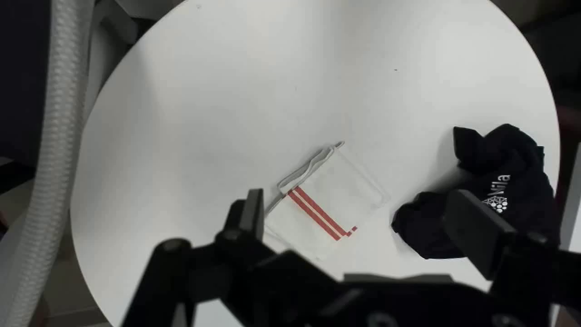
**What's the distance to the cloth @ [513, 159] from the camera position?**
Around 54.5 cm.

**Camera-to-spot at [465, 24] range?**
Somewhere near 54.1 cm.

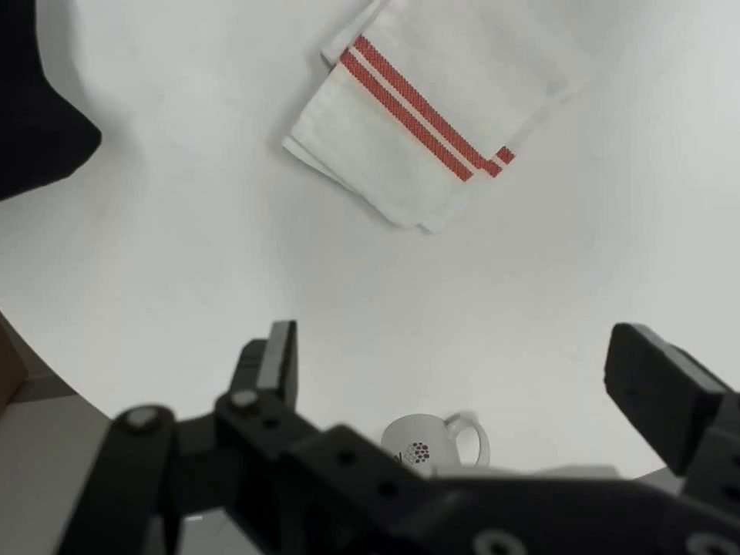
**What's the distance to the spot at [711, 71] from the camera position?**
Around 45.1 cm.

**Camera-to-spot at [668, 380] range?**
Somewhere near 13.6 cm.

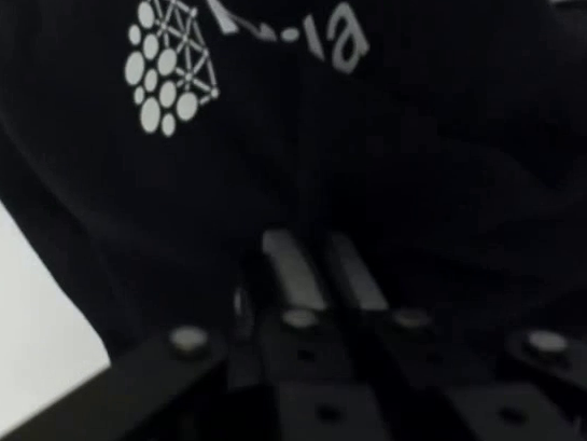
**What's the distance to the spot at [316, 387] from the camera position?**
Around 10.7 cm.

**Camera-to-spot at [296, 358] range?**
Somewhere near 12.1 cm.

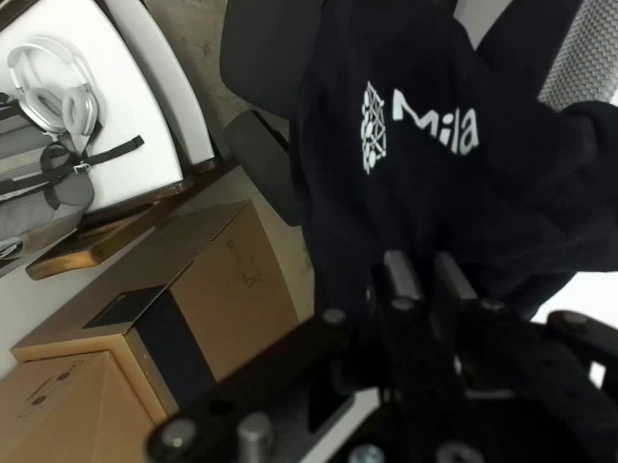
**What's the distance to the spot at [20, 422] from the camera position?**
Around 87.8 cm.

**Camera-to-grey bag @ [14, 219] range?**
Somewhere near 105.1 cm.

